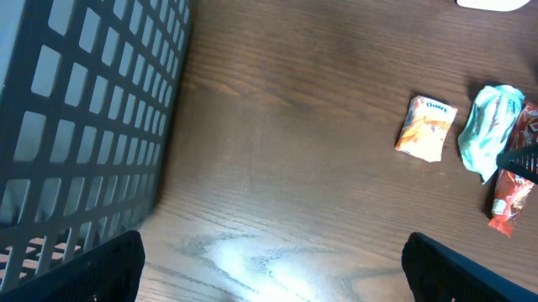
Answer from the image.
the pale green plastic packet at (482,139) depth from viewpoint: 338mm.
